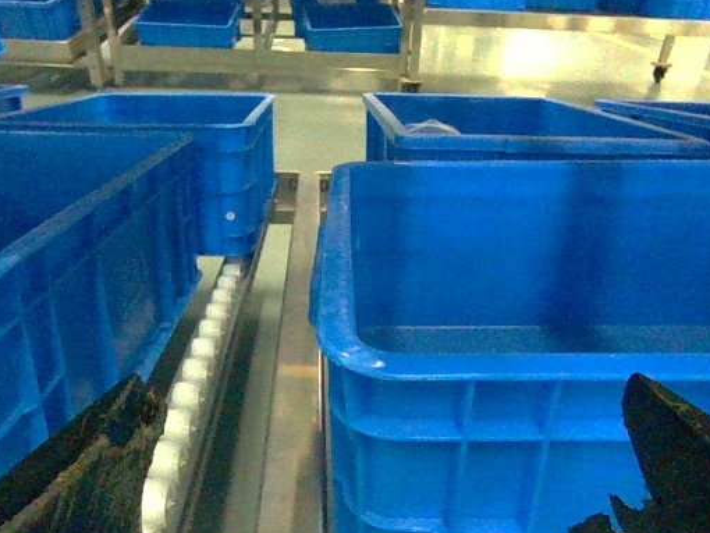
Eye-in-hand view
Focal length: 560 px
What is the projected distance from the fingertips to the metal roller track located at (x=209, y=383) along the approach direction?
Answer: 28.2 cm or so.
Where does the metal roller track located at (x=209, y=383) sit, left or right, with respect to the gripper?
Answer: Left, that's it.
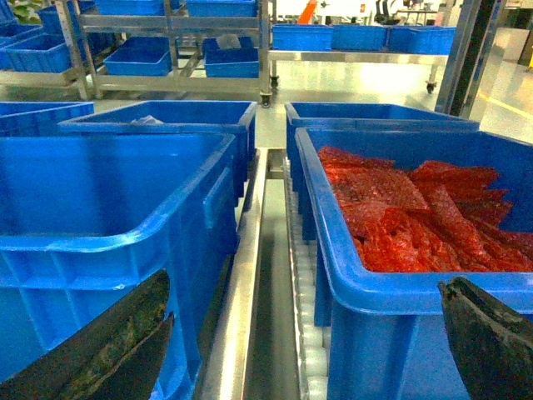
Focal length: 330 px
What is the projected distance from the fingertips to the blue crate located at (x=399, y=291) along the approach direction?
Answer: 4.6 cm or so.
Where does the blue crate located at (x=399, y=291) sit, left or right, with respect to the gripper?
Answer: Right, that's it.
